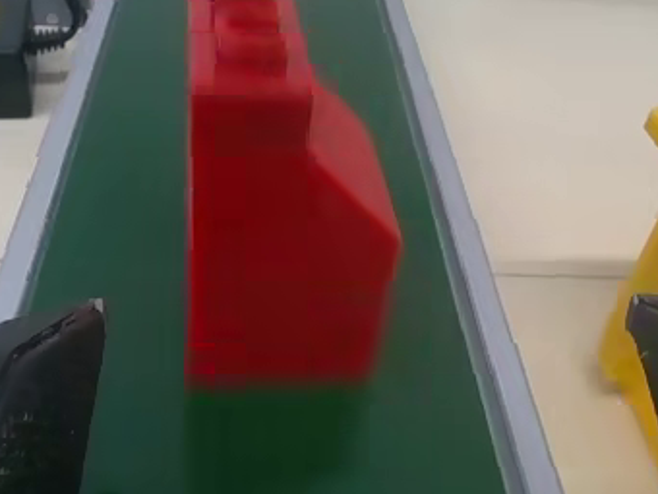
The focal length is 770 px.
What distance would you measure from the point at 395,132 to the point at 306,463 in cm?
10.0

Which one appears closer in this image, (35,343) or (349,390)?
(35,343)

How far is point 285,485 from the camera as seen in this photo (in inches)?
4.54

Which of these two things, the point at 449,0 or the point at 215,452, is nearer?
the point at 215,452

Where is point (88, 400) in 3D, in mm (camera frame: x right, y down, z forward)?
(-29, 18, 91)

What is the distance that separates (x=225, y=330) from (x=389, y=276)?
28mm

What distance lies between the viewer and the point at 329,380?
0.428 ft

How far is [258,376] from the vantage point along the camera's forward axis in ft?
0.418

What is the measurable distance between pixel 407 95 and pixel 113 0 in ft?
0.339

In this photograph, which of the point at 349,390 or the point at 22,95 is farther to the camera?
the point at 22,95

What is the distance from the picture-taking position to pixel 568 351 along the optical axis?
24.8 centimetres

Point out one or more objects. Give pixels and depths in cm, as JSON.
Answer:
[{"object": "block", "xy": [271, 221], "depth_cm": 10.8}]

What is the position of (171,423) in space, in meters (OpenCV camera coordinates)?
(-0.025, 0.028, 0.121)

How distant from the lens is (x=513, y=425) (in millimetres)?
125

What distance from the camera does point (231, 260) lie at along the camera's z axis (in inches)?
4.38

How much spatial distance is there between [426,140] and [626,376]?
104mm

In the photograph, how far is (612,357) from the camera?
9.33 inches

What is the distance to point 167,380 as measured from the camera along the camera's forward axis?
0.127 meters
